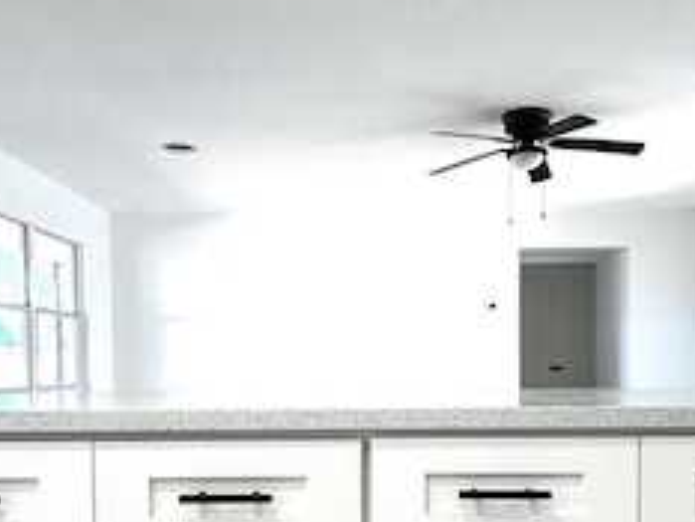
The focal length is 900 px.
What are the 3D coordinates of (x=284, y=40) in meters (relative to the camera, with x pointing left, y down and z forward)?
(0.27, -0.94, 4.14)

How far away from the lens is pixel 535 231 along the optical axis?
8611 mm

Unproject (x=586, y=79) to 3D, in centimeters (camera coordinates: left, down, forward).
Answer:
(-122, -90, 470)

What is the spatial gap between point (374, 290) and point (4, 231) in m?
3.44

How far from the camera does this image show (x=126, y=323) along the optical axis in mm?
8590

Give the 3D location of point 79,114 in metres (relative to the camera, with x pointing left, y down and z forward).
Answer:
(1.51, -0.79, 5.32)

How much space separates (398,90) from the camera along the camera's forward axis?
4.92 meters

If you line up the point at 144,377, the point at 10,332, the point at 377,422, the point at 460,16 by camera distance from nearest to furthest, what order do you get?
1. the point at 377,422
2. the point at 460,16
3. the point at 10,332
4. the point at 144,377

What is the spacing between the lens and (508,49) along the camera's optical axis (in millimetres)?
4278

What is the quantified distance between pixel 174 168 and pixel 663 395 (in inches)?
220

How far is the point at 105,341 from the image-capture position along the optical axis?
8297mm

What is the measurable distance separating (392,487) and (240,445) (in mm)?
232

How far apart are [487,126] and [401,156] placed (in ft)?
3.05

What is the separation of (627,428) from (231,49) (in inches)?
131

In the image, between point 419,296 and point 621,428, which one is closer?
point 621,428

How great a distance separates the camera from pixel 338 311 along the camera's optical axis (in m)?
8.50

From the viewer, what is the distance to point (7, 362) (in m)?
6.17

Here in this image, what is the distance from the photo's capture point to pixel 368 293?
851 cm

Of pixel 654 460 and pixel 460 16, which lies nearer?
pixel 654 460

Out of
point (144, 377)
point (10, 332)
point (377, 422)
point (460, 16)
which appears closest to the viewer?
point (377, 422)

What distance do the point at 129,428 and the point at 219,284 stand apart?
7.35 meters

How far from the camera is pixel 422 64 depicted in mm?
4475

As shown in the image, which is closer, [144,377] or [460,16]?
[460,16]
